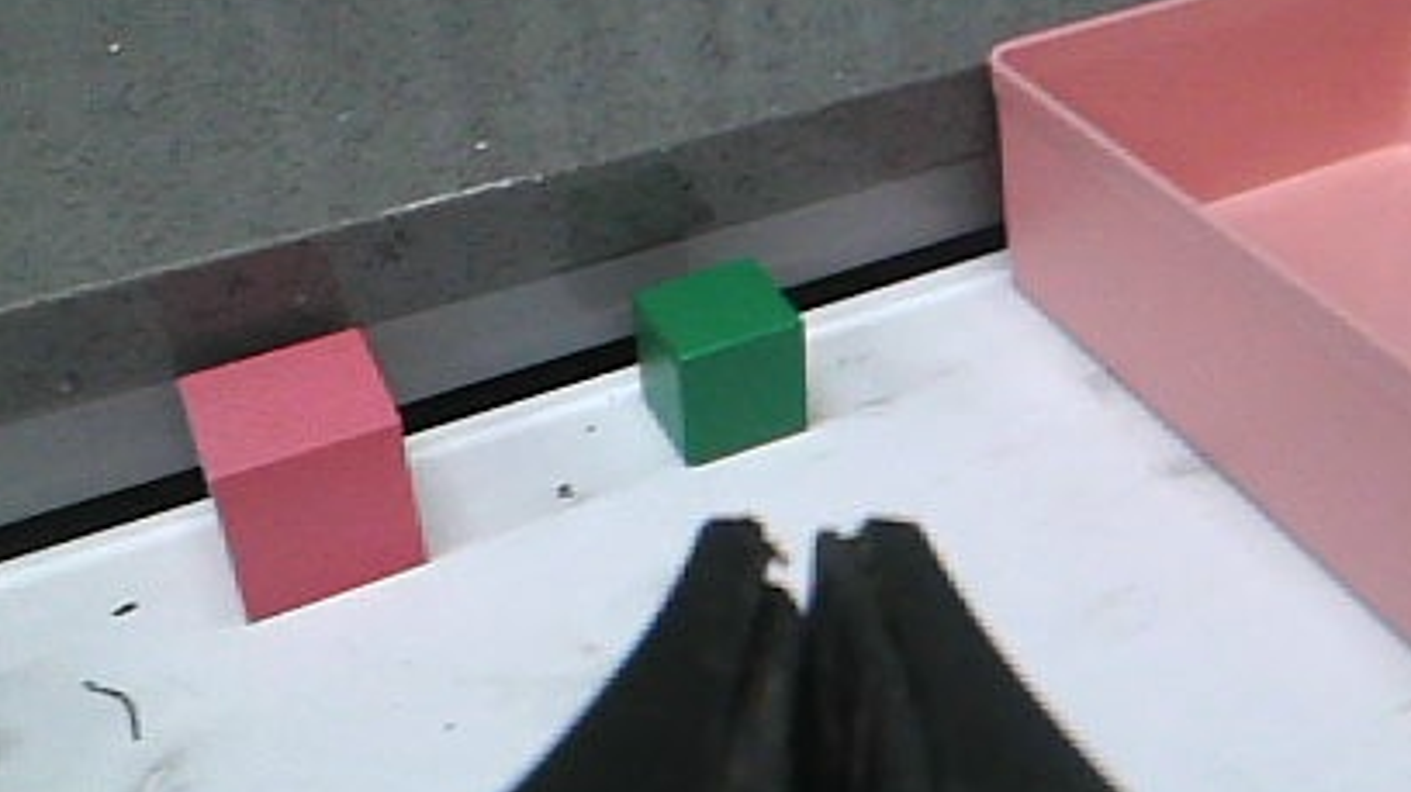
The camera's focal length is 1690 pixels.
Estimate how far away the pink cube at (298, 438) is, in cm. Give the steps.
Actual size: about 8.1 cm
Edge pixels: (273, 353), (344, 589)
Size in the image = sqrt((344 - 273)^2 + (589 - 353)^2) = 246 px
Distance from the camera = focal length * actual size / size in the image = 1690 * 8.1 / 246 = 55.6 cm
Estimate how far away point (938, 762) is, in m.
0.085
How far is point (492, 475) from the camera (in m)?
0.610
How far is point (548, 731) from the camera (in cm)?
51.0
